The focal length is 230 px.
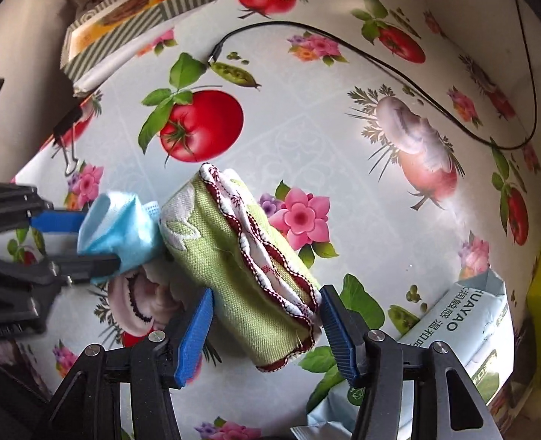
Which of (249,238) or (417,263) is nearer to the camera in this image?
(249,238)

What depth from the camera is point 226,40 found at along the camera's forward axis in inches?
6.87

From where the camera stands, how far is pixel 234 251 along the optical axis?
11.5cm

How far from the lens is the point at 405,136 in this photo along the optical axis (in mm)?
160

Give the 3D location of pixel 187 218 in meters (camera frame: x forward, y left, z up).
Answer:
(0.118, 0.044, 0.001)

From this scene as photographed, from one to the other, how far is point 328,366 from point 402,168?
15.4 centimetres

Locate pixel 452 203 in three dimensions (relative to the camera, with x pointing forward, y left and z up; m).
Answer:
(0.150, -0.153, 0.016)

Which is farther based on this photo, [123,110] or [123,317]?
[123,110]

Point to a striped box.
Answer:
[123,27]

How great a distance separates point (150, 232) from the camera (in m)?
0.13

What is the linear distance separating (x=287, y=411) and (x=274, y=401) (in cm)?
1.4

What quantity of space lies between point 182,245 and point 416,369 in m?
0.12

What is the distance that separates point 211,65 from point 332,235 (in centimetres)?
17.8

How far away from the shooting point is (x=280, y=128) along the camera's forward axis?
6.29 inches

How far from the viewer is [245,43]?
17.6 cm

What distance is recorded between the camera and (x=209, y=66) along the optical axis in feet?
0.56

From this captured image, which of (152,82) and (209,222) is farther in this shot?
(152,82)

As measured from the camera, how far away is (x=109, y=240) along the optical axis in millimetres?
113
